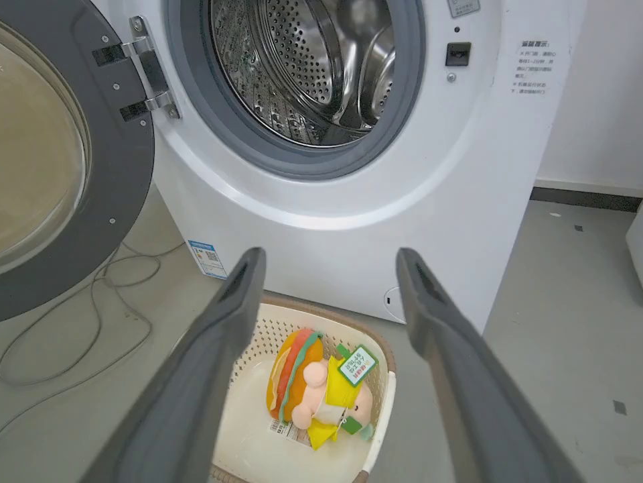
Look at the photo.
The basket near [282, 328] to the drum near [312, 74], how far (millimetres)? That's roughly 580 mm.
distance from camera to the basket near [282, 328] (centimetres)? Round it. Around 57 cm.
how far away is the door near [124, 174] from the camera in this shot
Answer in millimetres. The depth is 478 mm.
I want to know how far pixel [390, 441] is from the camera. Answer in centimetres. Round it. I'd estimate 50 cm.
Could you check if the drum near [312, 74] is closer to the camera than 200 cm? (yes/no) yes
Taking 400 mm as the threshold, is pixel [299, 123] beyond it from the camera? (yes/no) yes
